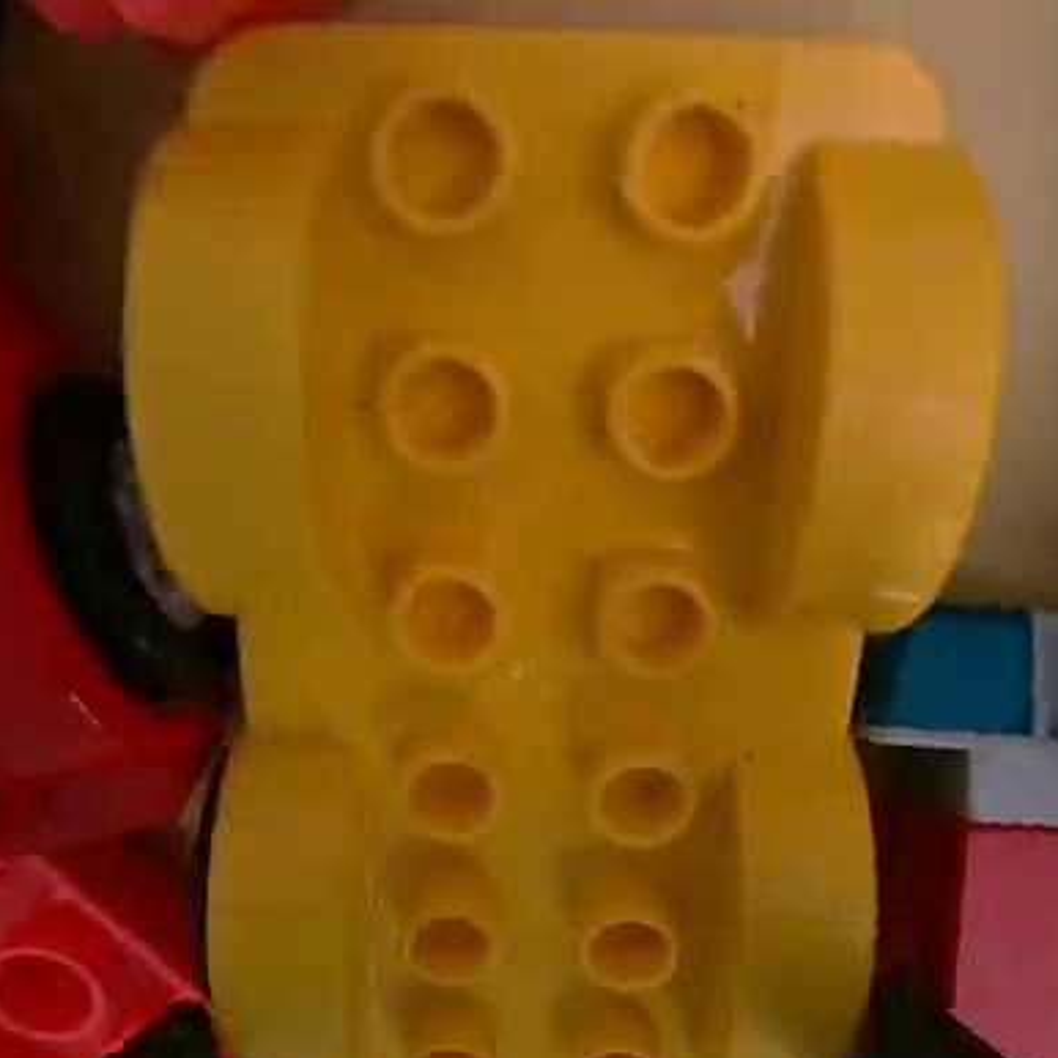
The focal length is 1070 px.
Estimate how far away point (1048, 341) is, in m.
0.097
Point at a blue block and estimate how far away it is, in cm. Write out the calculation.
Location: (952, 672)
Opposite edges: (945, 607), (945, 730)
Size in pixels = 730 - 607 = 123 px
True size ≈ 1.1 cm
Depth = focal length · true size / size in pixels = 1070 · 1.1 / 123 = 9.6 cm
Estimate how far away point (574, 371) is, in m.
0.078
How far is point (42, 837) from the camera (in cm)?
9.3
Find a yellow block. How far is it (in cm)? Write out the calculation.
Location: (563, 357)
Opposite edges: (168, 558), (938, 583)
Size in pixels = √((938 - 168)² + (583 - 558)²) = 770 px
True size ≈ 5.6 cm
Depth = focal length · true size / size in pixels = 1070 · 5.6 / 770 = 7.8 cm
